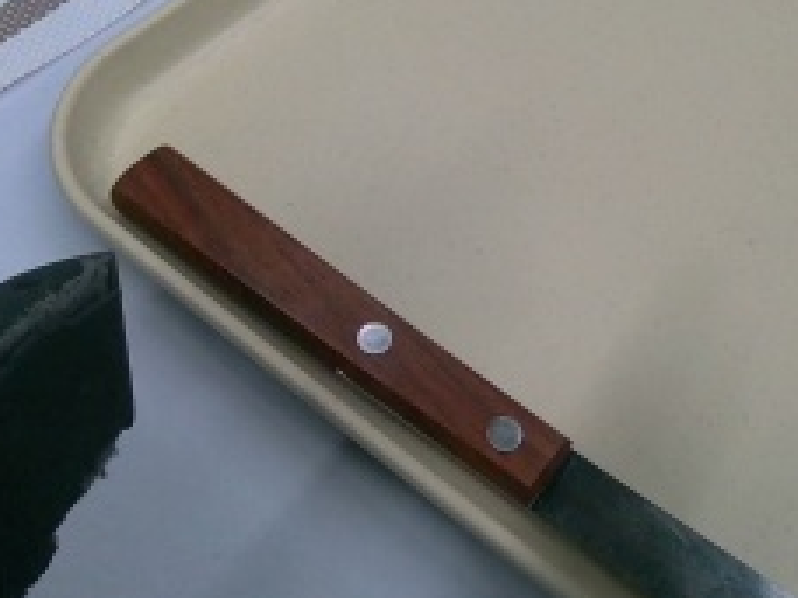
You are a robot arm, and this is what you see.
**In terms of distance to the camera, which is greater: the brown wooden handle at [169, 197] or the tray at [659, 64]?**
the tray

**What's the actual width across the brown wooden handle at [169, 197], in cm?**
1.4 cm

**Estimate the actual length of the brown wooden handle at [169, 197]. (in cm)**
9.7 cm

